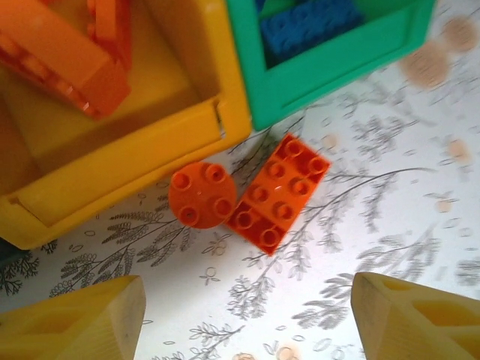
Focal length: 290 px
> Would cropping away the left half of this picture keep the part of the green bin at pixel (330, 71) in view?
yes
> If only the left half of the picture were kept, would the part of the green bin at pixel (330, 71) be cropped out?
yes
